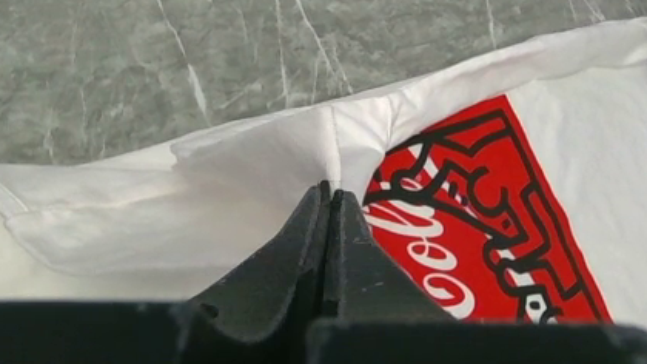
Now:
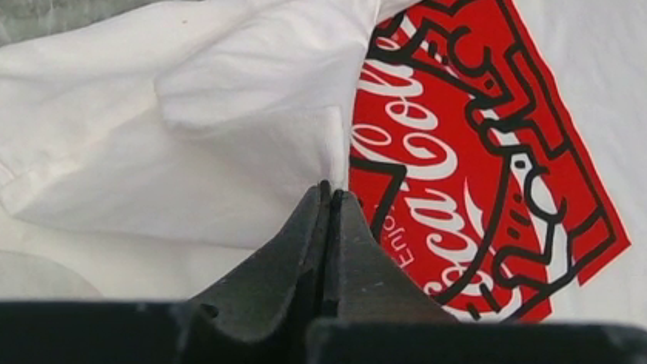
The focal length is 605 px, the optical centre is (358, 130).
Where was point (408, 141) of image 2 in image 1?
[428, 281]
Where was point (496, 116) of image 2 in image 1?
[512, 256]
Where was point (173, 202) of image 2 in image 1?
hidden
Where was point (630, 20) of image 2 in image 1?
[640, 160]
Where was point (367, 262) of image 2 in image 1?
on the gripper
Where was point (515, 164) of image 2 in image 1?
[530, 305]
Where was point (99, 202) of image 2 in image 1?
hidden
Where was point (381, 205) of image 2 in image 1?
hidden
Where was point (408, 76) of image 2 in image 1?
[430, 216]
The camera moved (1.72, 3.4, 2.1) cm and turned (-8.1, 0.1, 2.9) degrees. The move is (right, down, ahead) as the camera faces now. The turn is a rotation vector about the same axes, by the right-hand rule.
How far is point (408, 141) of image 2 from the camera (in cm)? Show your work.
Same point in image 1: (428, 281)
Lens distortion: small
Corrected for the turn = (428, 281) rotated by (8.1, -0.1, -2.9) degrees = (430, 189)
Parallax in y = 189 - 141 = 48 px
Pixels from centre = 189 - 130 = 59 px
Depth = (focal length * move down - pixels from centre * move ahead) / parallax = (605 * 3.4 - 59 * 2.1) / 48 = (2057 - 123.9) / 48 = 1933.1 / 48 = 40.3 cm
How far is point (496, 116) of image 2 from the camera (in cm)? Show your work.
Same point in image 1: (512, 256)
Lens distortion: small
Corrected for the turn = (512, 256) rotated by (8.1, -0.1, -2.9) degrees = (512, 161)
Parallax in y = 161 - 116 = 45 px
Pixels from centre = 161 - 130 = 31 px
Depth = (focal length * move down - pixels from centre * move ahead) / parallax = (605 * 3.4 - 31 * 2.1) / 45 = (2057 - 65.1) / 45 = 1991.9 / 45 = 44.3 cm
